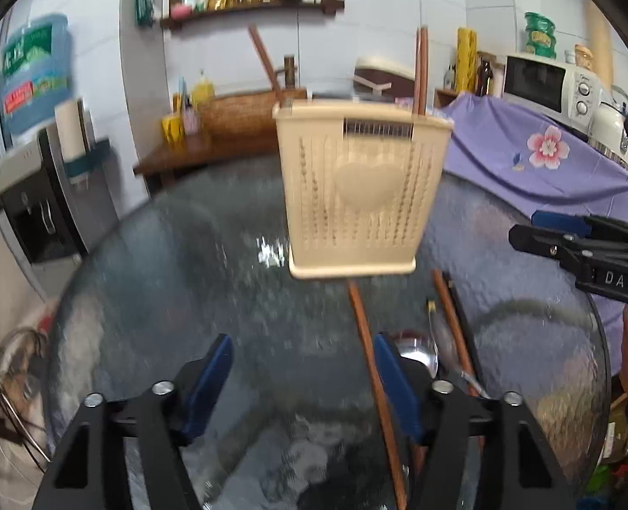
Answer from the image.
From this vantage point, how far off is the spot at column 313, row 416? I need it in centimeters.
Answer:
15.4 cm
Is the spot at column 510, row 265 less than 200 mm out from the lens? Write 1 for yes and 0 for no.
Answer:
0
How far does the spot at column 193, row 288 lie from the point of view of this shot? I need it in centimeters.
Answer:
24.9 cm
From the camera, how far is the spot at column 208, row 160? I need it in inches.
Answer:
27.4 in
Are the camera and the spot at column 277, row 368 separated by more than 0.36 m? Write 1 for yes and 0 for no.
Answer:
0
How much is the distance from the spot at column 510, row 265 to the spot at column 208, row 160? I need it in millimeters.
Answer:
768 mm
